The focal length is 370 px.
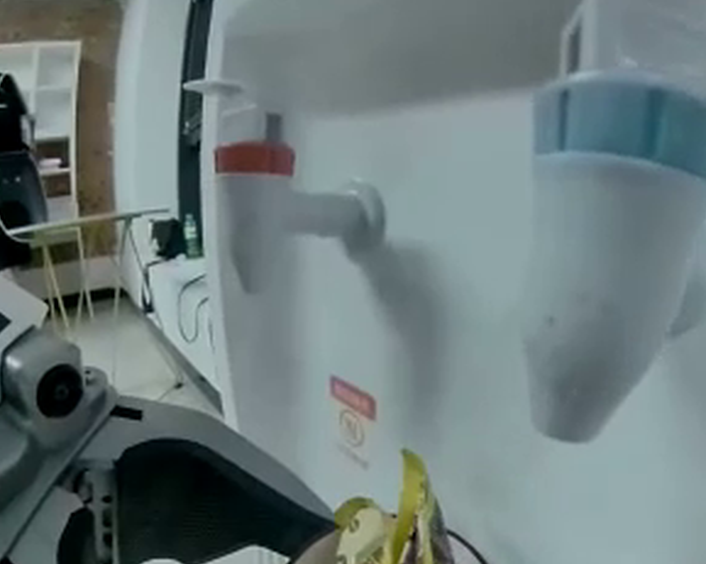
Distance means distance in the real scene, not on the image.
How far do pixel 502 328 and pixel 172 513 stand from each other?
0.160 meters

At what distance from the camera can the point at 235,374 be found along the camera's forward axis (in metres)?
0.214

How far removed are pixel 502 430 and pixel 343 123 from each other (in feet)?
0.436

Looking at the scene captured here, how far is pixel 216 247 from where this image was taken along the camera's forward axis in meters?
0.206

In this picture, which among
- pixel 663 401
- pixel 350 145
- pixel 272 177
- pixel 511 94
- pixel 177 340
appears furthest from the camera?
pixel 177 340

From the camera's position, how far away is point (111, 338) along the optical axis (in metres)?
2.157

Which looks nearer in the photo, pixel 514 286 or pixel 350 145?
pixel 514 286

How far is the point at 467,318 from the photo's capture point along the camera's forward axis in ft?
0.377

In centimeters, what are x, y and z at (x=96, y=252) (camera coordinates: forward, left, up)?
(312.4, 224.8, 37.0)

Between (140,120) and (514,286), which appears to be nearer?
(514,286)

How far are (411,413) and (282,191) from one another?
0.314ft

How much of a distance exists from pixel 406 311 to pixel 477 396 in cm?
4.1

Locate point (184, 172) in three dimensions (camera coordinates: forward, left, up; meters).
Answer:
(2.378, 1.056, 0.724)

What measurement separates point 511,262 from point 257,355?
154 millimetres

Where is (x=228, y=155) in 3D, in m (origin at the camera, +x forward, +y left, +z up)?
(0.121, 0.039, 0.041)

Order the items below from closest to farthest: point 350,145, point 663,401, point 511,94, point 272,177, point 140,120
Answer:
1. point 663,401
2. point 511,94
3. point 272,177
4. point 350,145
5. point 140,120

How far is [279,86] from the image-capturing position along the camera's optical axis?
0.174 meters

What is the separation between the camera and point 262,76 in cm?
17.6

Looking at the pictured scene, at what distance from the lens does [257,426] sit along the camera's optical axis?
218mm

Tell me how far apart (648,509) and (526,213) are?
9.0cm

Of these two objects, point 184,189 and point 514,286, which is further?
point 184,189

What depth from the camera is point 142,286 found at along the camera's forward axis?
2.206 meters

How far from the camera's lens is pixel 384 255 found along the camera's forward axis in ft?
0.472
